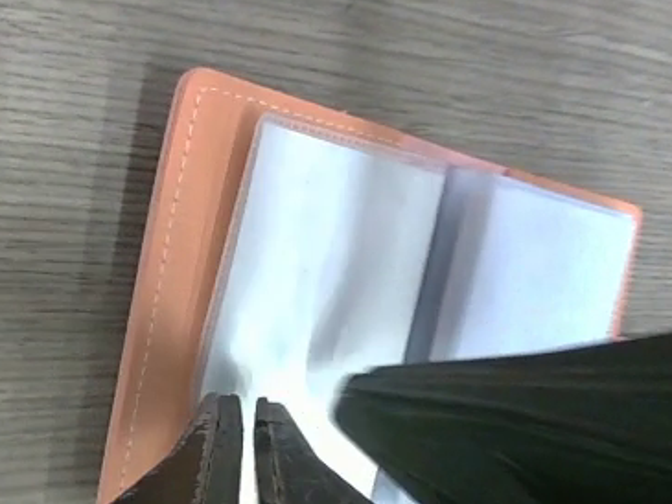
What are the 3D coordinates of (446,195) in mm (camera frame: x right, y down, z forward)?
(27, -13, 185)

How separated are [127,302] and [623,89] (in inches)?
6.12

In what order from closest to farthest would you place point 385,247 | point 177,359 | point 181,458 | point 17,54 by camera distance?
point 181,458 → point 17,54 → point 177,359 → point 385,247

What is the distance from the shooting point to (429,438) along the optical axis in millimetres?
136

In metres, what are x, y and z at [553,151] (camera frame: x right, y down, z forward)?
(0.059, -0.027, 0.210)

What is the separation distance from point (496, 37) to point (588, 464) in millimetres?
118

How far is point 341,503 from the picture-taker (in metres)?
0.087

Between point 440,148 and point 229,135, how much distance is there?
0.191 ft

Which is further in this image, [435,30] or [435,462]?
[435,30]

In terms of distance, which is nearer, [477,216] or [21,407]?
[21,407]

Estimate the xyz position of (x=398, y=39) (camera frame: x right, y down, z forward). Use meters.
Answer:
(0.014, -0.049, 0.177)

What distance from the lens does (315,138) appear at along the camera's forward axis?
0.536ft

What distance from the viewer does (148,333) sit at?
150 mm

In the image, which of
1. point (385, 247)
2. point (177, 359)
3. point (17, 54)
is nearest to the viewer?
point (17, 54)

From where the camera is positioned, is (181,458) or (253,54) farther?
(253,54)

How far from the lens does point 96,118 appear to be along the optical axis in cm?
14.1

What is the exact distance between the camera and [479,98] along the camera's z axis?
0.633ft

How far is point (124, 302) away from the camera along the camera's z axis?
0.489ft

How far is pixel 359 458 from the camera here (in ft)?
0.578

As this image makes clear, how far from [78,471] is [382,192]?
94 mm

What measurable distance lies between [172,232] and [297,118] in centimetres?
3.8

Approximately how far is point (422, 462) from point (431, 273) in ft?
0.182

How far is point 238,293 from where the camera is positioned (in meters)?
0.157
